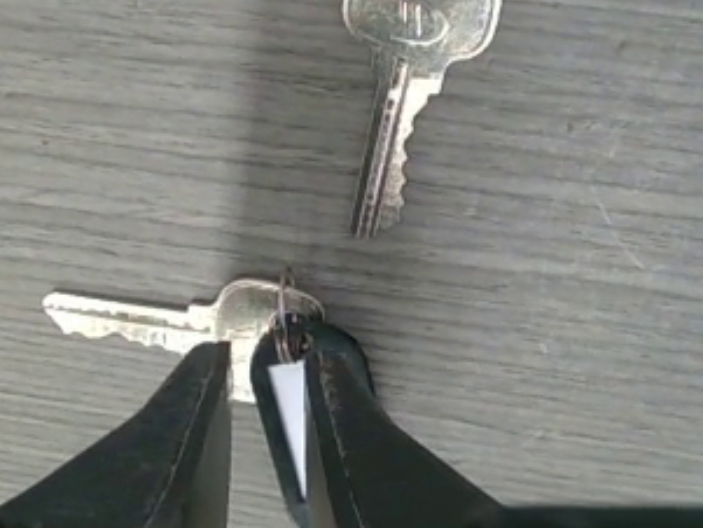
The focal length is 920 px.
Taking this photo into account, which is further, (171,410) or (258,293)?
(258,293)

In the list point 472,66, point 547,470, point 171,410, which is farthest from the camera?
point 547,470

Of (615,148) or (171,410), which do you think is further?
(615,148)

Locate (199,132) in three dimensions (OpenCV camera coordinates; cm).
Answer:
(-2.7, -2.3, 15.8)

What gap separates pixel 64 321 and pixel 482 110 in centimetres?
8.6

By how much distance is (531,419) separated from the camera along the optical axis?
0.561 feet

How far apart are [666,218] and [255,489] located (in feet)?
0.299

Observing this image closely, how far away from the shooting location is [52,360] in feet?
0.569

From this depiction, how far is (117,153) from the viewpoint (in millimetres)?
160

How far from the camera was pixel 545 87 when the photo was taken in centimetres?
15.2

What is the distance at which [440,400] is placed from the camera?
6.73 inches

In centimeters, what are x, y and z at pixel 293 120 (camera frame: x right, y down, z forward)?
(-1.0, -2.5, 15.6)

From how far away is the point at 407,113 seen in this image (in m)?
0.154

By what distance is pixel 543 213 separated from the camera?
0.159 meters

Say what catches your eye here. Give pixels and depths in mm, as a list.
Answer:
- silver key (407, 52): 151 mm

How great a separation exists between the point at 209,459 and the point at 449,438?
7.0cm

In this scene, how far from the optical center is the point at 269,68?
0.154 metres

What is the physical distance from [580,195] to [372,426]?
70mm
